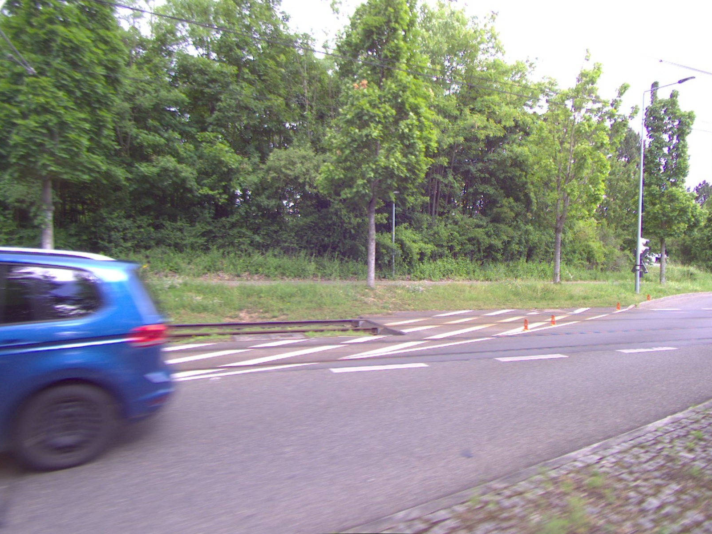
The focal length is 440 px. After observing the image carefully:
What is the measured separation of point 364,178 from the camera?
1447 cm

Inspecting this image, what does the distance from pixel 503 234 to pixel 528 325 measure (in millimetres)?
13610

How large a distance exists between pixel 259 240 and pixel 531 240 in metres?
16.5

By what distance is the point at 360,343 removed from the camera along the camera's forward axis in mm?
8677

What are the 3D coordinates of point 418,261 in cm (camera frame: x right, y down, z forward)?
(318, -27, 2188)

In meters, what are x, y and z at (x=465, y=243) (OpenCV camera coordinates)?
(6.08, -1.27, 24.01)

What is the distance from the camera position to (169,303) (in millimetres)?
3847

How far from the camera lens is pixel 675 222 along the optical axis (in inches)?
1036

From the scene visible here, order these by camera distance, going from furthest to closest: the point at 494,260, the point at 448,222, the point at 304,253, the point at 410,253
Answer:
1. the point at 494,260
2. the point at 448,222
3. the point at 410,253
4. the point at 304,253

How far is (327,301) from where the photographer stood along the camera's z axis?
47.5 ft

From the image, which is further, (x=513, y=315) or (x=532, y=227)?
(x=532, y=227)

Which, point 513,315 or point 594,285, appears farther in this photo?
point 594,285

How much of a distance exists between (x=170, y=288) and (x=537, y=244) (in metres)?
26.8

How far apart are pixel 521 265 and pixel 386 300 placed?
1442 cm

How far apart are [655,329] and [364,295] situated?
28.0 feet

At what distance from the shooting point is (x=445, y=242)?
24.1 meters

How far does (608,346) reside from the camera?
8.65m

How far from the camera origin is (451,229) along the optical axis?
77.7 ft

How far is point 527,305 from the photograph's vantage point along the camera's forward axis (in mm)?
16084

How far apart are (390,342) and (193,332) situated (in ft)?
17.6

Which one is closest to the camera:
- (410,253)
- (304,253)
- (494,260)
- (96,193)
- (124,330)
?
(124,330)

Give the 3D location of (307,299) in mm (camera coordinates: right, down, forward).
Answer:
(-1576, 1034, 14423)

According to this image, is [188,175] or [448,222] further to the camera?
[448,222]
